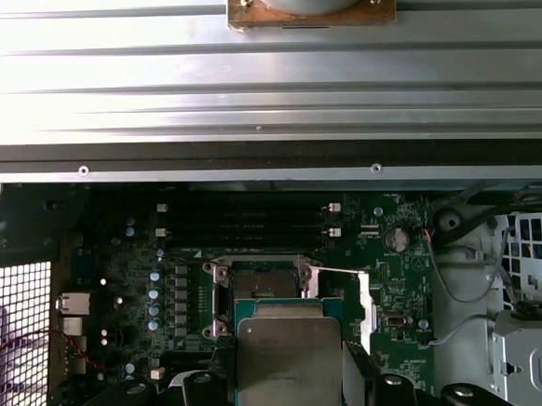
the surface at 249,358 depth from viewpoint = 151 millimeters
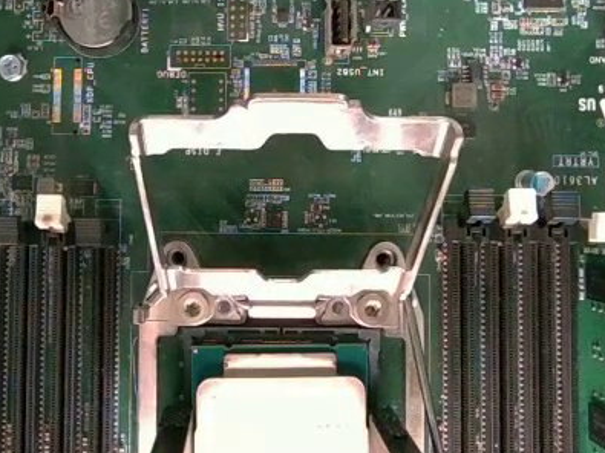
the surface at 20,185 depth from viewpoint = 158 millimeters
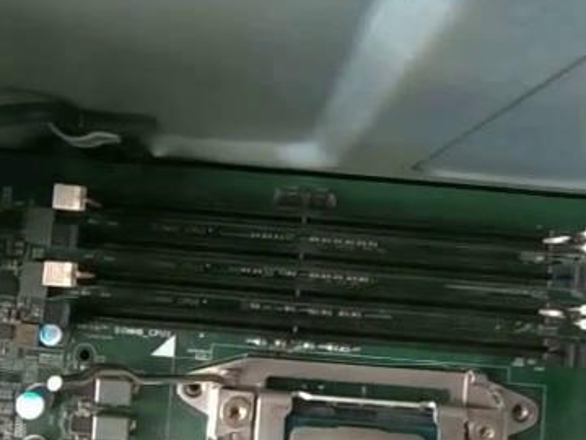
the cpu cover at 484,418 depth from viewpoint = 181 millimeters
